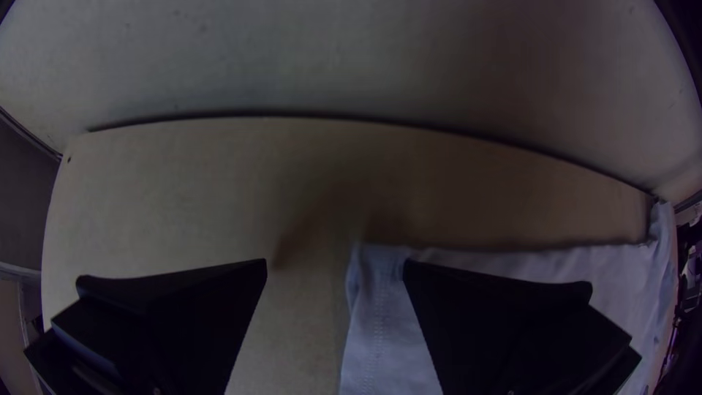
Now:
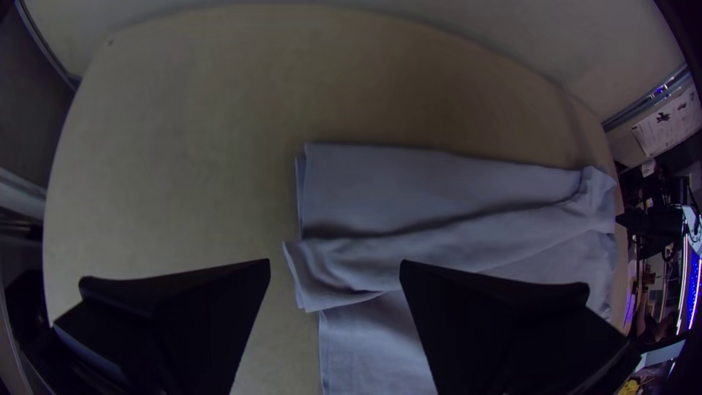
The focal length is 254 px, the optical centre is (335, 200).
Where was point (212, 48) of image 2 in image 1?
[176, 257]
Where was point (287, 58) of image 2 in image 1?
[311, 317]
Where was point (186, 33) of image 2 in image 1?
[140, 192]
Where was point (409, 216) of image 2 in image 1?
out of view
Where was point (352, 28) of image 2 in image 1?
[448, 202]
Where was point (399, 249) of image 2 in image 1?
out of view
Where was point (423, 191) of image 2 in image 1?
out of view
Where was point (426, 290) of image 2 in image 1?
on the gripper
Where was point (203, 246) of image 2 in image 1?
out of view
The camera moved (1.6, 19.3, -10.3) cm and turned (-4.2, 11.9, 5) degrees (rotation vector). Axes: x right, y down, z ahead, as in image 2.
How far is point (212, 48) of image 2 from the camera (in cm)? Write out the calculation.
Same point in image 1: (176, 257)
Lens distortion: too large to triangulate
Depth ~ 20.8 cm
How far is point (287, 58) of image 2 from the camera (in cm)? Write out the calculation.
Same point in image 1: (311, 317)
Lens distortion: too large to triangulate
Depth ~ 22.0 cm
